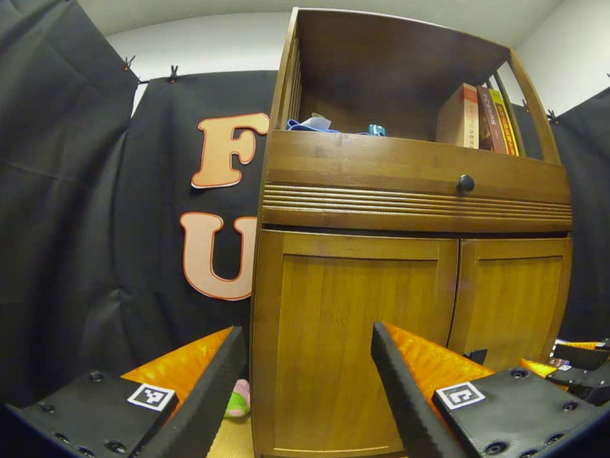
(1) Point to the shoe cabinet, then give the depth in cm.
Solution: x=413, y=188, 35 centimetres
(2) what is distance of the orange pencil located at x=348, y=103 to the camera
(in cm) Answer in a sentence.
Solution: The camera can't see the orange pencil from here.
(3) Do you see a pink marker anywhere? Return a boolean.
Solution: False
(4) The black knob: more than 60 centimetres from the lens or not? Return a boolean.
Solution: False
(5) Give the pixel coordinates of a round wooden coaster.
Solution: I can't find the round wooden coaster in this picture.
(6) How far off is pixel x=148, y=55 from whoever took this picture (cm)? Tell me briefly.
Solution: 106 centimetres.
